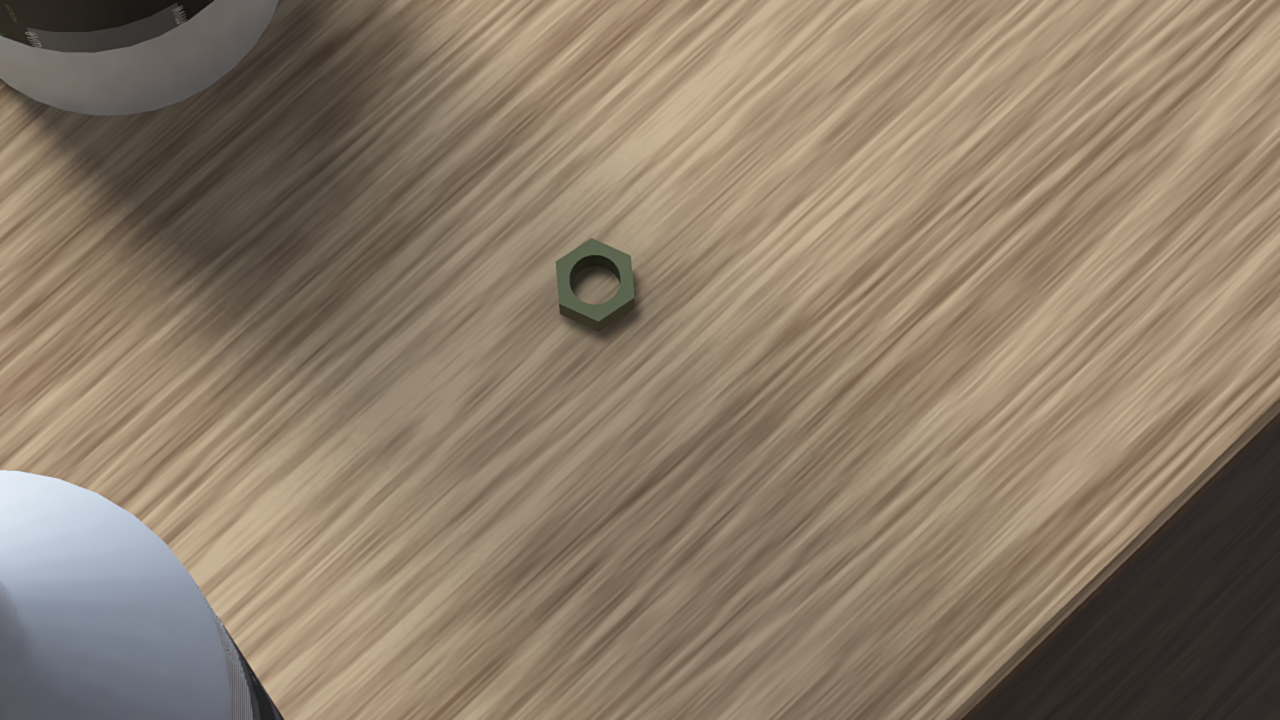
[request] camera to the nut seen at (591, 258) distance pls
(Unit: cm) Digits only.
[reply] 72.6
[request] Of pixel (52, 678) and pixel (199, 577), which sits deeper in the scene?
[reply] pixel (199, 577)
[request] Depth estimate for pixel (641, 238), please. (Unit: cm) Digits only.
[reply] 73.3
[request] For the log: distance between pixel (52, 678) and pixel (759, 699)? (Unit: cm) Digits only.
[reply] 25.7
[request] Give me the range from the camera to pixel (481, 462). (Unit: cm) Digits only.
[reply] 72.1
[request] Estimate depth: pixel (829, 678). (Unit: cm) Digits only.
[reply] 70.9
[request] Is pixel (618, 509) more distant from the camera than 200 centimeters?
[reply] no
